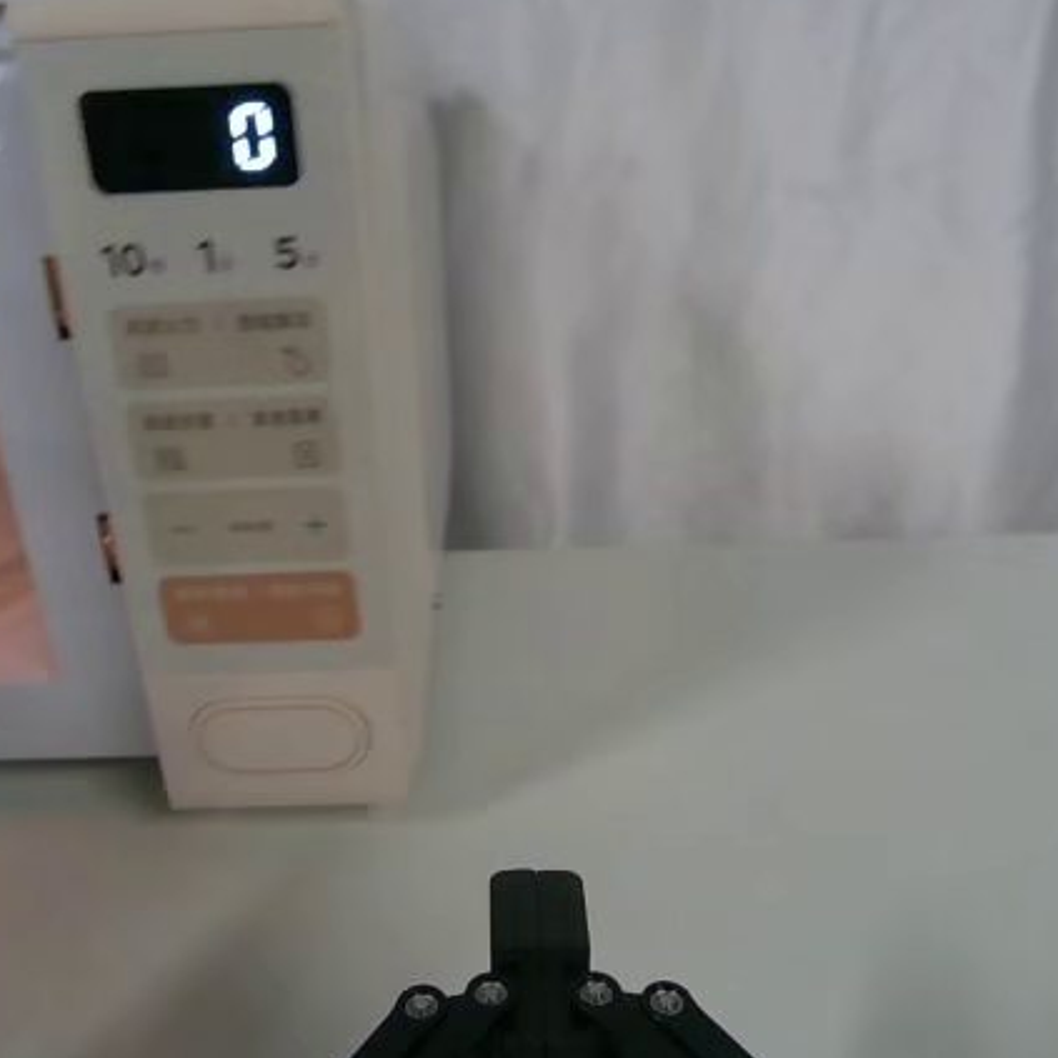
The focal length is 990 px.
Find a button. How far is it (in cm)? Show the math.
Pixel: (273, 736)
Endpoints: (196, 738), (369, 732)
Span in the image = √((369 − 196)² + (738 − 732)²) = 173 px
Physical span ≈ 5.5 cm
Distance = focal length × physical span ÷ span in the image = 990 × 5.5 ÷ 173 = 31.5 cm
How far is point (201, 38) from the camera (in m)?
0.23
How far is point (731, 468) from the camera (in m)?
0.60
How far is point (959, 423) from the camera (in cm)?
58.3
